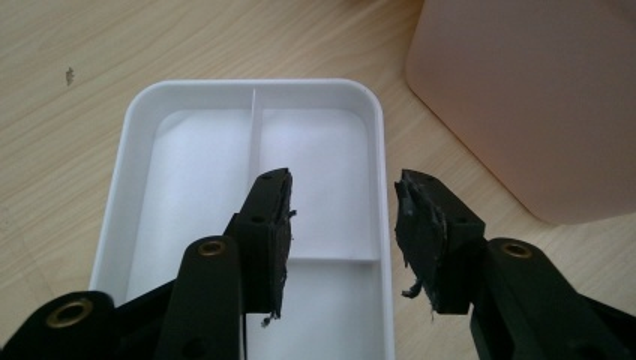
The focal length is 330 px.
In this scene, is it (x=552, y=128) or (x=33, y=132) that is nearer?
(x=552, y=128)

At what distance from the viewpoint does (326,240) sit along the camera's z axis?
0.198m

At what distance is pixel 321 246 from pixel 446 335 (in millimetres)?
85

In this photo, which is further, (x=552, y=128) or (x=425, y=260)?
(x=552, y=128)

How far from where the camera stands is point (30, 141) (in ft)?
0.744

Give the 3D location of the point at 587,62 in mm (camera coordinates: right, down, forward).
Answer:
(96, -42, 115)

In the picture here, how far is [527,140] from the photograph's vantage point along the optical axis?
16.1cm

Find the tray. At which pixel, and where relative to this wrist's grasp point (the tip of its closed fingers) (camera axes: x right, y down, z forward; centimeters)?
(135,180), offset (-12.4, -0.7, 9.0)

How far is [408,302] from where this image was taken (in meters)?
0.186

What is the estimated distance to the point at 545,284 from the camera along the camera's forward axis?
60mm

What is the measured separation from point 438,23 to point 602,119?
0.085 metres

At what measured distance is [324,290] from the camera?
189mm

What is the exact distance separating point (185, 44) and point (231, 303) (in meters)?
0.244

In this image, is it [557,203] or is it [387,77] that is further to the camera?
[387,77]

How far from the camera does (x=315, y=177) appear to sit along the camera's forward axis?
211mm

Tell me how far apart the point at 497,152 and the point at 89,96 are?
0.279 metres

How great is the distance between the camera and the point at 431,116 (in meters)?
0.222

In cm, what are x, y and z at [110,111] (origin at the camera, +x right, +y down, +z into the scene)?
(-14.9, -4.9, 23.2)
